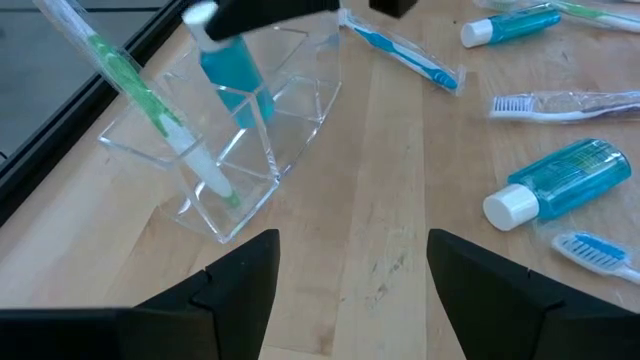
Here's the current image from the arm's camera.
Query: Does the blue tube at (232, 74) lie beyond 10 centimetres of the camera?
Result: yes
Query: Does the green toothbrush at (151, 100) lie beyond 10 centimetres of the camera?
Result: yes
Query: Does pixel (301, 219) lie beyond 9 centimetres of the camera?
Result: yes
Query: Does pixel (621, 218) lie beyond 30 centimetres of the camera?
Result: no
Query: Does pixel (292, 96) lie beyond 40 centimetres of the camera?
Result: no
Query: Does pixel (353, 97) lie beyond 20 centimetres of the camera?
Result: yes
